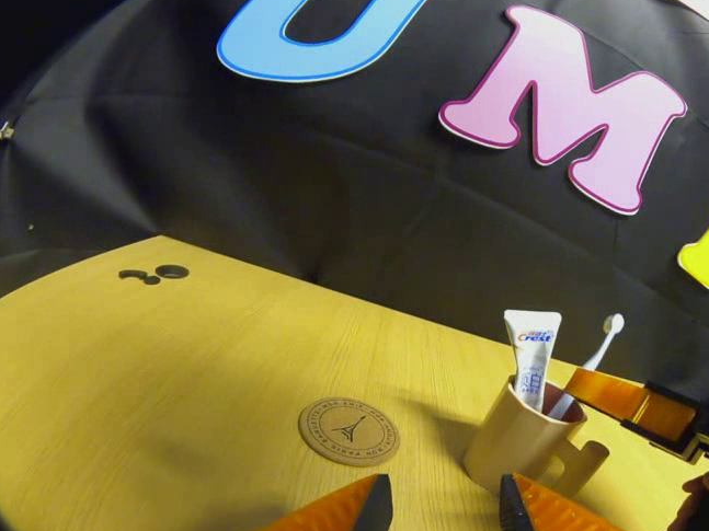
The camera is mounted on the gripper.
- What distance is the beige cup at (521, 449) from the camera at (cm)? No need to be exact.
- 21 cm.
- Say which is more distant from the camera: the wooden desktop at (193, 361) or the spot at pixel (464, 468).
- My answer is the wooden desktop at (193, 361).
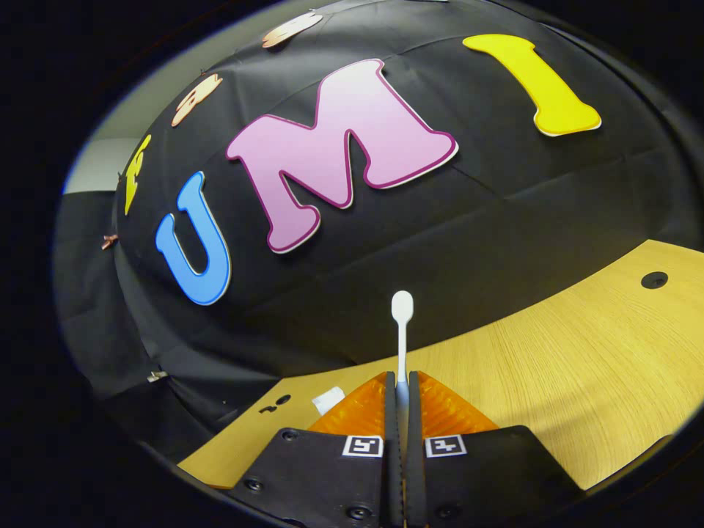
- What distance is the dark wall at (515, 220) from the camera at (cm)? No need to be exact.
- 28 cm.
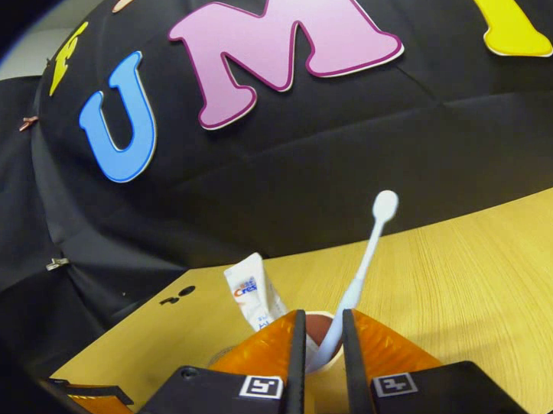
- What distance is the spot at pixel (390, 131) from the camera at (cm)? No need to be exact.
- 31 cm.
